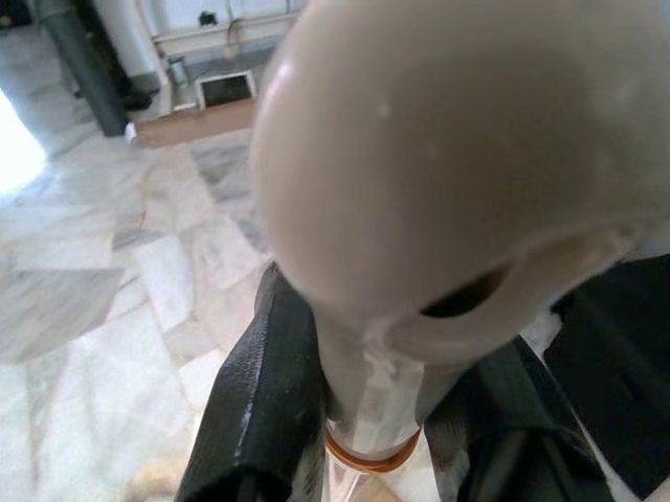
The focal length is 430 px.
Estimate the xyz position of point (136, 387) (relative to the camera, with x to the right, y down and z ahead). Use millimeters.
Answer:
(-454, 310, 946)

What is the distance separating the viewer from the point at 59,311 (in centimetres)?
112.4

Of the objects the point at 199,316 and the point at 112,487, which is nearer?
the point at 112,487

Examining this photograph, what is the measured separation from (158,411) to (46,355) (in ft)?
1.184

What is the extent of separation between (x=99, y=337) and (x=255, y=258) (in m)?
0.435

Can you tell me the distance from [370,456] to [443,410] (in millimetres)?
30

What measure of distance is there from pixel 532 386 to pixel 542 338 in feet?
3.266

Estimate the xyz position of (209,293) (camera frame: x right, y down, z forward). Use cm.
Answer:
(-34.3, 11.7, 112.3)

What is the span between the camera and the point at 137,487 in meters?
0.802

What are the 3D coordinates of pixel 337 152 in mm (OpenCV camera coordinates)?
(0, -11, 50)

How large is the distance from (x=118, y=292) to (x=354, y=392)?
1250 mm

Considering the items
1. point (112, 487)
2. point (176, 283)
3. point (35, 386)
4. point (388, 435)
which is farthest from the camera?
point (176, 283)

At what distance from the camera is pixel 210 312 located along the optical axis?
3.533ft

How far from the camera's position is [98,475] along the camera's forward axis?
82.3 centimetres

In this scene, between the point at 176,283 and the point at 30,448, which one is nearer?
the point at 30,448

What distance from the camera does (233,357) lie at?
68mm

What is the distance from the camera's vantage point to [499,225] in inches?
2.00

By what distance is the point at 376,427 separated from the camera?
7.4cm

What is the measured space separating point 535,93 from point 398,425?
0.181 feet

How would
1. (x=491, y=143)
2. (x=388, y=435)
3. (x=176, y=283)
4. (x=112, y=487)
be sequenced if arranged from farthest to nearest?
(x=176, y=283), (x=112, y=487), (x=388, y=435), (x=491, y=143)

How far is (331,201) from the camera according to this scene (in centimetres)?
5.1

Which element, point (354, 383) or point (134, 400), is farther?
point (134, 400)

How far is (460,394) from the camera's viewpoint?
6.2 centimetres
